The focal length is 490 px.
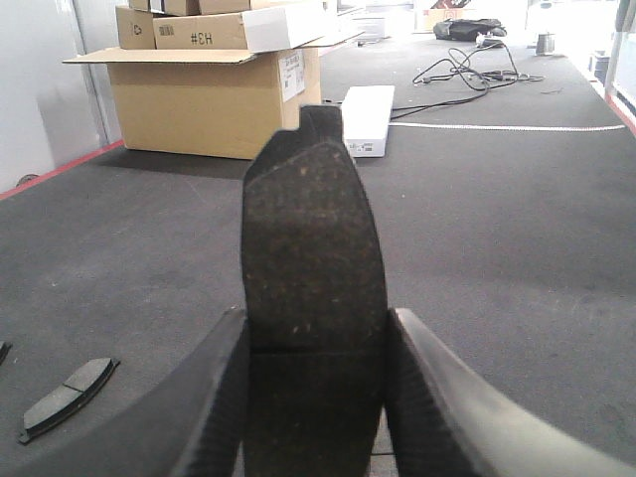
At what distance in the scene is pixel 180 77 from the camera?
3.664 feet

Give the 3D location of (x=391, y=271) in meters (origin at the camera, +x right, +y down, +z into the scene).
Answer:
(0.105, 0.068, 0.685)

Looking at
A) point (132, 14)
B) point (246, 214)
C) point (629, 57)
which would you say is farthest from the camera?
point (629, 57)

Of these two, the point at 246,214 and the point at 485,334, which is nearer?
the point at 246,214

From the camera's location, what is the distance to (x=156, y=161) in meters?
1.19

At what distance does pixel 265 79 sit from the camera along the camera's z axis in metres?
1.04

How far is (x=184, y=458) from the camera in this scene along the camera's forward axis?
0.212 ft

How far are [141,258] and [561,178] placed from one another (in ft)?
2.56

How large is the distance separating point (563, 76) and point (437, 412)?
2.03 meters

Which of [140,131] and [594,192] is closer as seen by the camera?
[594,192]

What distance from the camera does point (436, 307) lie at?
60.6 cm

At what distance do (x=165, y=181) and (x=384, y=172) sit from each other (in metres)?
0.47

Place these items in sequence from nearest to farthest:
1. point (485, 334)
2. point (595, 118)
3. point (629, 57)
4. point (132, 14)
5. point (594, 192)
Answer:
point (485, 334) < point (594, 192) < point (132, 14) < point (595, 118) < point (629, 57)

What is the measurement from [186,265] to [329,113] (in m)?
0.64

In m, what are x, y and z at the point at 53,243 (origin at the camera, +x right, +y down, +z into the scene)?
(-0.439, 0.035, 0.827)

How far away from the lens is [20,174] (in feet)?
3.70

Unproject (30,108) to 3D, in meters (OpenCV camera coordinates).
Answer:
(-0.657, -0.263, 1.139)

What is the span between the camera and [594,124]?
4.097 feet

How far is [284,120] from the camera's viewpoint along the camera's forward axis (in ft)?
3.59

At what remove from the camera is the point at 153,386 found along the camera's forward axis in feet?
1.69

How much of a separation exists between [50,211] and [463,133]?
958 millimetres

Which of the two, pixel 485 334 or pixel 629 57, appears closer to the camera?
pixel 485 334

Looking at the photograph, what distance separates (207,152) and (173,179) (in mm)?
149
